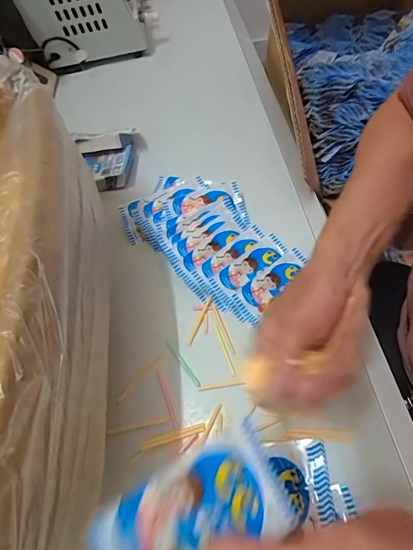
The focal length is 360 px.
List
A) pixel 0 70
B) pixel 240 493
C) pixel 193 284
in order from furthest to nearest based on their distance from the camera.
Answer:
1. pixel 193 284
2. pixel 0 70
3. pixel 240 493

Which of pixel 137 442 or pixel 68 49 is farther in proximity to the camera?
pixel 68 49

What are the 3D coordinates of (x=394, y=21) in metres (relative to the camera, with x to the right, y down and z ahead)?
(0.372, -0.501, 0.622)

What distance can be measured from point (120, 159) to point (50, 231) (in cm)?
33.4

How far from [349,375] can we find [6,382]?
0.224 m

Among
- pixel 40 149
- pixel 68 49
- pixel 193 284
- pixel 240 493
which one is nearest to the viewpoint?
pixel 240 493

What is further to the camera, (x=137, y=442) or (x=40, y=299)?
(x=137, y=442)

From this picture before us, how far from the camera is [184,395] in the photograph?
394mm

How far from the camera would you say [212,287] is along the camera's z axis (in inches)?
16.89

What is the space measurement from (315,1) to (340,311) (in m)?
0.629

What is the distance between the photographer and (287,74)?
445mm

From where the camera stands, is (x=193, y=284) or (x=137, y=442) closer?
(x=137, y=442)

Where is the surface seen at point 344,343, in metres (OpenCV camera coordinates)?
(0.110, 0.053, 0.277)

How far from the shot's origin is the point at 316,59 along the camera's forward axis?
21.98 inches

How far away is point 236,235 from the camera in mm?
452

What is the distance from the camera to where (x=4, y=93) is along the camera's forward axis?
34.9 cm

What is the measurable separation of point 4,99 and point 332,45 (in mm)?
612

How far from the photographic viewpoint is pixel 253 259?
1.427 ft

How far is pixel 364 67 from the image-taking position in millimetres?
536

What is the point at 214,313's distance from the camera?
42.9cm

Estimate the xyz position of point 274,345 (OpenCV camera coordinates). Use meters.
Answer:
(0.055, 0.053, 0.281)

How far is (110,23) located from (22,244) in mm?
680
